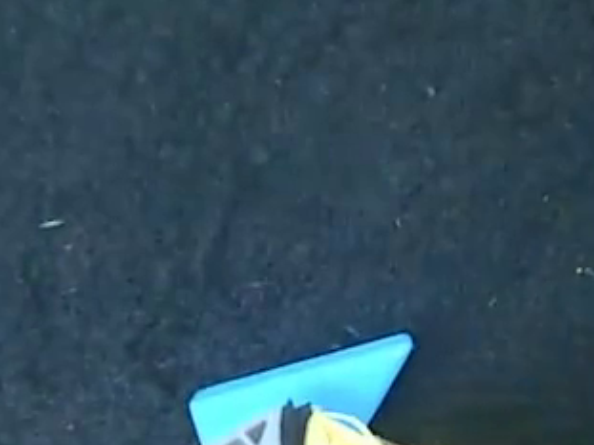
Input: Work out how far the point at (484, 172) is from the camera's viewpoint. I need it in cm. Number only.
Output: 13.2
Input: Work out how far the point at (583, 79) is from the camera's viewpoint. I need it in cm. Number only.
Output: 13.0
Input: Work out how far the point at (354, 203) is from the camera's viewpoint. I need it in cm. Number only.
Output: 13.3
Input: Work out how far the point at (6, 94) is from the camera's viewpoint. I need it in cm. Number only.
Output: 13.3
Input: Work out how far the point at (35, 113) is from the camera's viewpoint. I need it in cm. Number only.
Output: 13.3
